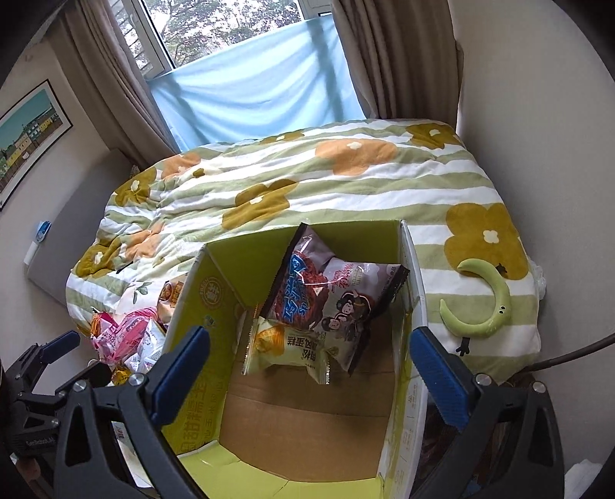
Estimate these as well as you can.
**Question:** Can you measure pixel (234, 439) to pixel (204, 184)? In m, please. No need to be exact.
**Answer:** 0.97 metres.

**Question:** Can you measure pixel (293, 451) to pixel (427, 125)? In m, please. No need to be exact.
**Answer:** 1.19 metres.

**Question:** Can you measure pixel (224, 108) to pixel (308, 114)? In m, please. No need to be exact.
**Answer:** 0.53 metres.

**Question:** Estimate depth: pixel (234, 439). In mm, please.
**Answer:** 238 millimetres.

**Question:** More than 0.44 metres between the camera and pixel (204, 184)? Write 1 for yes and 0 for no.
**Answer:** 1

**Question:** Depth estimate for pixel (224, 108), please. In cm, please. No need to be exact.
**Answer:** 117 centimetres.

